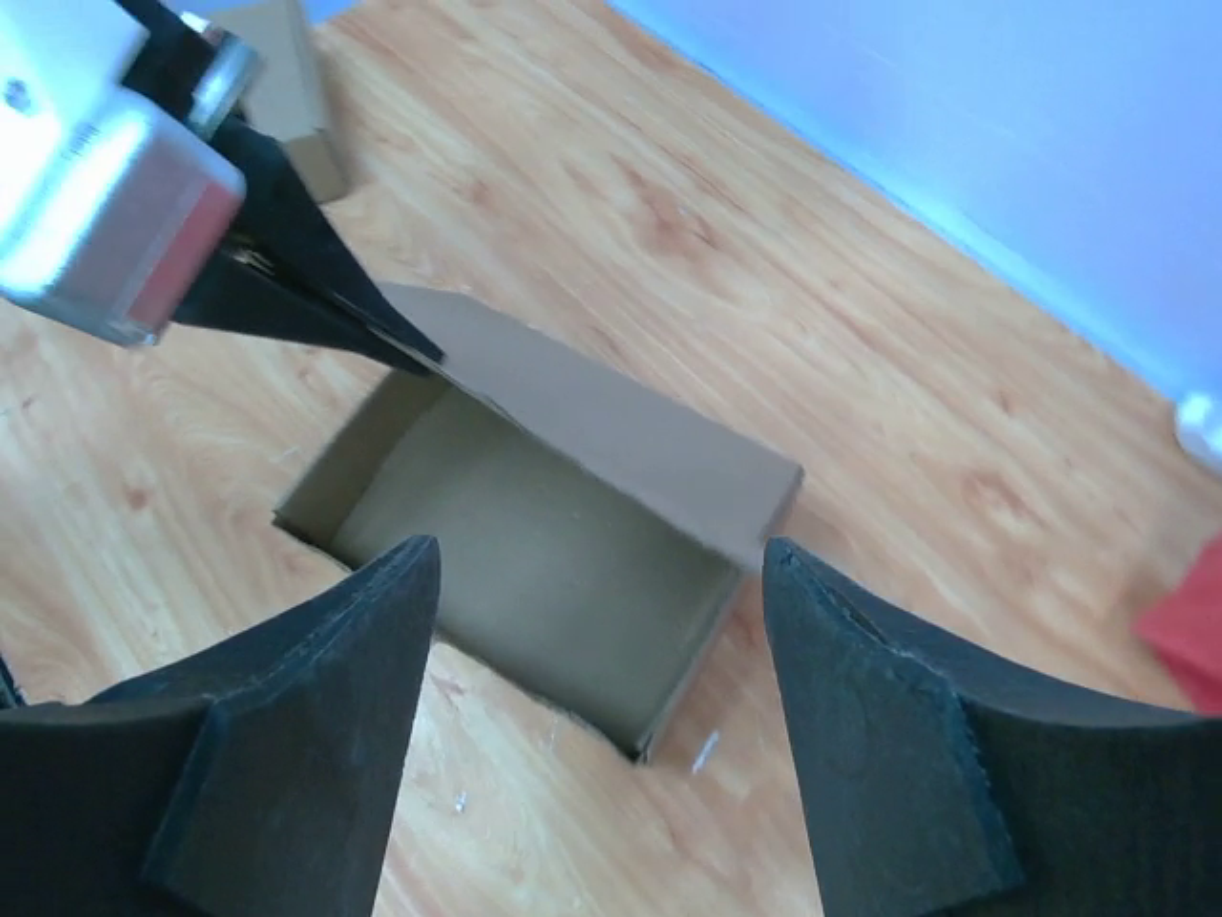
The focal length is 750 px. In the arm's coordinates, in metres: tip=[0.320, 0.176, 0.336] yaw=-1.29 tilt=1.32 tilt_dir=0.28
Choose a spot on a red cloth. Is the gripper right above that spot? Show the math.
Red cloth: at (1180, 629)
Going straight down, the gripper lands at: (595, 727)
Gap right in the image ≈ 0.317 m
Gap up in the image ≈ 0.042 m
Image right, in the arm's axes = (cos(yaw), sin(yaw)) = (cos(-1.29), sin(-1.29)) = (0.277, -0.961)
Image up, in the arm's axes = (-sin(yaw), cos(yaw)) = (0.961, 0.277)
Move = gap right × image right + gap up × image up = 0.317 × (0.277, -0.961) + 0.042 × (0.961, 0.277) = (0.128, -0.293) m
Goal = tip + move = (0.320, 0.176) + (0.128, -0.293) = (0.448, -0.117) m
Distance to move = √(0.128² + (-0.293)²) = 0.320 m
Lined up (within 0.02 m)? 0.320 ≥ 0.02, so no
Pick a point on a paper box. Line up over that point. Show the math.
Paper box: at (600, 516)
Going straight down, the gripper lands at: (595, 727)
Gap right in the image ≈ 0.002 m
Gap up in the image ≈ 0.134 m
Image right, in the arm's axes = (cos(yaw), sin(yaw)) = (cos(-1.29), sin(-1.29)) = (0.277, -0.961)
Image up, in the arm's axes = (-sin(yaw), cos(yaw)) = (0.961, 0.277)
Move = gap right × image right + gap up × image up = 0.002 × (0.277, -0.961) + 0.134 × (0.961, 0.277) = (0.129, 0.035) m
Goal = tip + move = (0.320, 0.176) + (0.129, 0.035) = (0.449, 0.211) m
Distance to move = √(0.129² + 0.035²) = 0.134 m
Lined up to begin with (within 0.02 m)? 0.134 ≥ 0.02, so no
